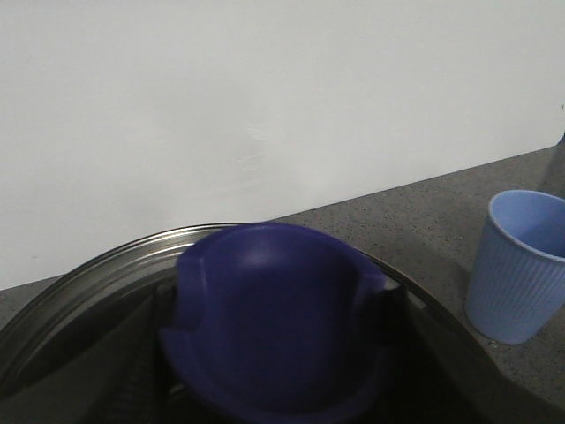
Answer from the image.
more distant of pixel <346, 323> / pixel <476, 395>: pixel <346, 323>
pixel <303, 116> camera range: 39.8cm
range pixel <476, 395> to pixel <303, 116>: 34.6cm
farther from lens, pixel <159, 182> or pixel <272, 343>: pixel <159, 182>
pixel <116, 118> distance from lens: 31.7cm
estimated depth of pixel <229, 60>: 33.8cm
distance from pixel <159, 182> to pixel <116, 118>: 6.6cm
